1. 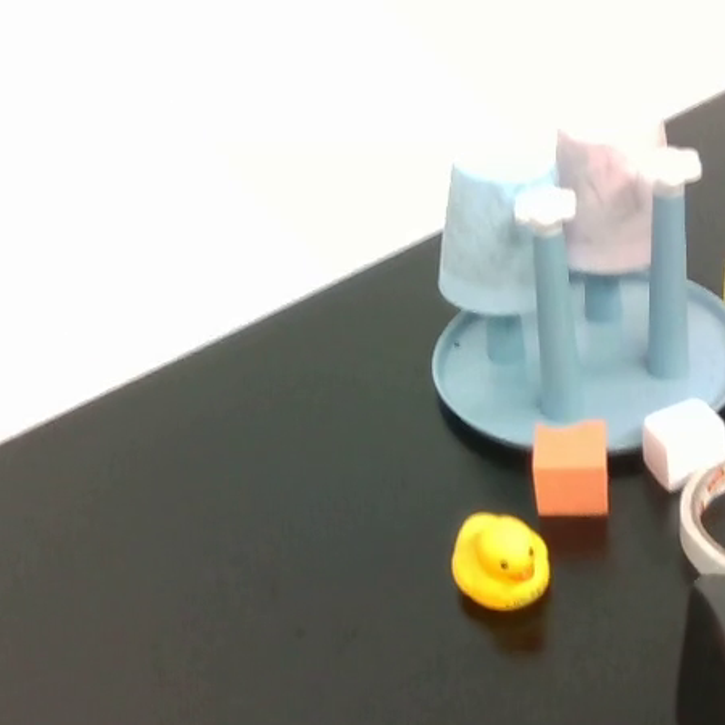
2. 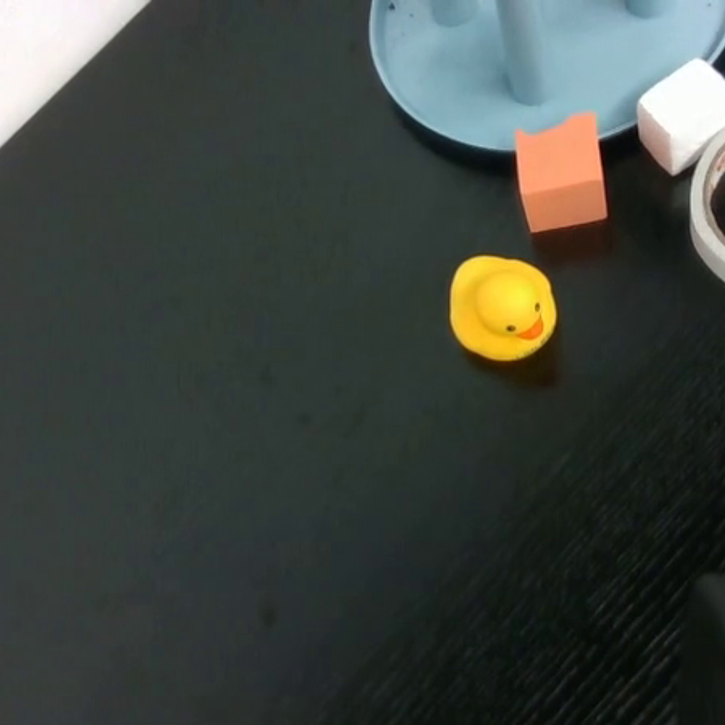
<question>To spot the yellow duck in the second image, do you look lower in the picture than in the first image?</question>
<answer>no</answer>
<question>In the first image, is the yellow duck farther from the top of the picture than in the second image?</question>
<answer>yes</answer>
